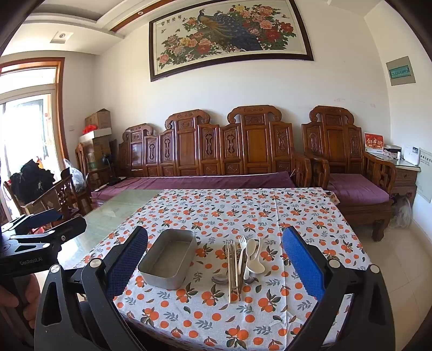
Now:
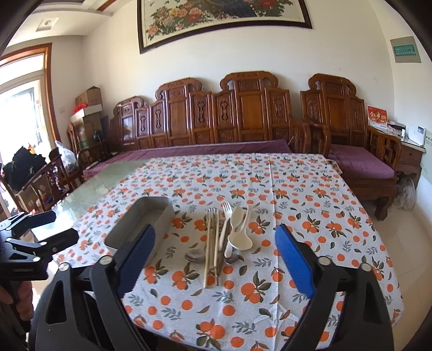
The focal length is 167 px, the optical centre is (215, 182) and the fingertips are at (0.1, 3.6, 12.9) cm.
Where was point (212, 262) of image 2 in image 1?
[233, 283]
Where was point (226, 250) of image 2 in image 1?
[244, 274]
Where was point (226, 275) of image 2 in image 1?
[246, 293]
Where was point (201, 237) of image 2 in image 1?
[222, 264]
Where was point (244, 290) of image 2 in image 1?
[260, 303]
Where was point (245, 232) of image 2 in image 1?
[258, 259]
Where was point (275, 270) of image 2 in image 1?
[283, 288]
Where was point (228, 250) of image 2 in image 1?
[246, 274]
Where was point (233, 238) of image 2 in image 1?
[249, 264]
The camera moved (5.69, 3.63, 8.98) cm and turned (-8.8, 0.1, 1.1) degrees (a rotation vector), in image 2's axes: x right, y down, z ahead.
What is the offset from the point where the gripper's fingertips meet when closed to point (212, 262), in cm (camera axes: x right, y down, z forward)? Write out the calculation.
In image 1: (233, 283)
Lens distortion: too large to triangulate
Depth by eye ≈ 31.0 cm
Right of the camera ≈ -0.6 cm
Down from the camera ≈ 16.2 cm
Offset = (right, down, depth) - fingertips = (-0.6, 16.2, 31.0) - (0.1, 3.6, 12.9) = (-0.7, 12.6, 18.1) cm
Between the fingers? no
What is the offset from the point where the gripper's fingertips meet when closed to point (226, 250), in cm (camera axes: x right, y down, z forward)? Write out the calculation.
In image 1: (244, 274)
Lens distortion: too large to triangulate
Depth by eye ≈ 32.0 cm
Right of the camera ≈ 2.4 cm
Down from the camera ≈ 13.9 cm
Offset = (right, down, depth) - fingertips = (2.4, 13.9, 32.0) - (0.1, 3.6, 12.9) = (2.3, 10.3, 19.1) cm
Between the fingers? no
